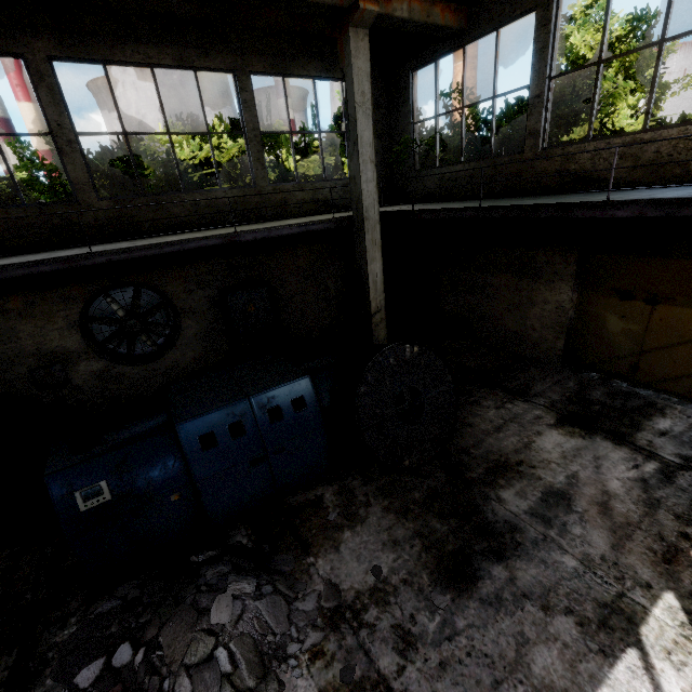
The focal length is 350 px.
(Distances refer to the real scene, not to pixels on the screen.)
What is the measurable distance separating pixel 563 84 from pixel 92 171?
22198mm

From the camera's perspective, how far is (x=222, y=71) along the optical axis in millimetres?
8422

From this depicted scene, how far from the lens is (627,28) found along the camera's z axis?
11.4 metres

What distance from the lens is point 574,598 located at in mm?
3969

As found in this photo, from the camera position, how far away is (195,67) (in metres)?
8.12

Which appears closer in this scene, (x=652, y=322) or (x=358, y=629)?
(x=358, y=629)

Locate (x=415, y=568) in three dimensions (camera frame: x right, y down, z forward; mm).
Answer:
(902, 2872, 4473)

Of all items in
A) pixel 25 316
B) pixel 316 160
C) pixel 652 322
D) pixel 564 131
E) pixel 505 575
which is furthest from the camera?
pixel 316 160

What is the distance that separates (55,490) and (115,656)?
1993 mm

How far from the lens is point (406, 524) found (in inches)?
199

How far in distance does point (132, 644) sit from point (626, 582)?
18.7 feet

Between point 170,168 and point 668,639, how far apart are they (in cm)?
1836

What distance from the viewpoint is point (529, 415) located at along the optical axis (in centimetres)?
709

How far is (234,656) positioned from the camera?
3598 mm

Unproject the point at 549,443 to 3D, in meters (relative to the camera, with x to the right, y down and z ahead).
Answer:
(3.70, 1.78, 6.29)

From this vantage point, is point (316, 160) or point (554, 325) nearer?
point (554, 325)

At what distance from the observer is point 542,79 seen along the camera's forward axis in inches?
285

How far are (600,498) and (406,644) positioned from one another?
11.7 feet

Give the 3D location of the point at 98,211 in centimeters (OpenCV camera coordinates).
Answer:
(-561, -306, 786)

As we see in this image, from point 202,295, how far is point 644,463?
1021 centimetres

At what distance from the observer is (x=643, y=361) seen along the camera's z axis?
746 cm

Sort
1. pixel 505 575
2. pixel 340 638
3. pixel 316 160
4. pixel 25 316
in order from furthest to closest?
pixel 316 160
pixel 25 316
pixel 505 575
pixel 340 638

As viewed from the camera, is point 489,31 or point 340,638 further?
point 489,31
